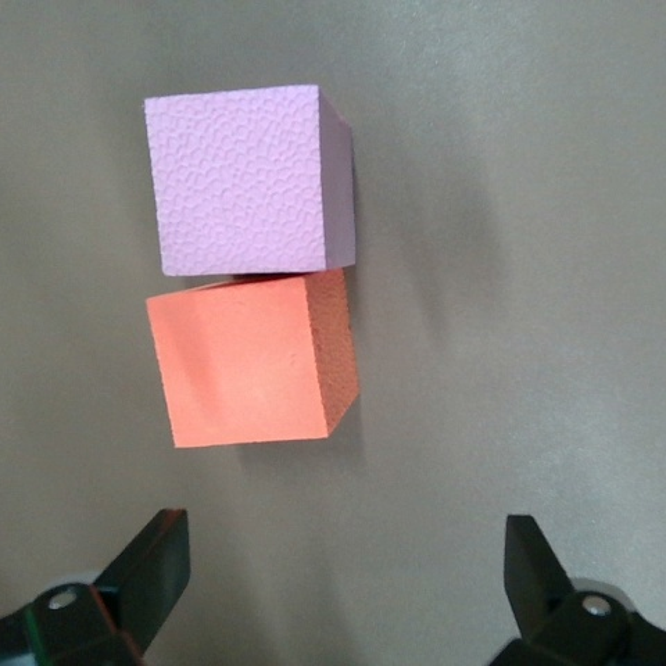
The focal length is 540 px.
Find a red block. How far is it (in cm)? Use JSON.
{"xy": [255, 354], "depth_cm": 19.6}
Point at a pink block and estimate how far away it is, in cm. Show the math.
Position in the image: (253, 165)
Edges: (245, 91), (259, 272)
Apparent size = √((259 − 245)² + (272 − 91)²) = 182 px
Real size ≈ 5.9 cm
Depth = focal length × real size ÷ apparent size = 540 × 5.9 ÷ 182 = 17.5 cm
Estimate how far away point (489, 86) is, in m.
0.223
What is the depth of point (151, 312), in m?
0.199
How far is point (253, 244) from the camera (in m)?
0.184
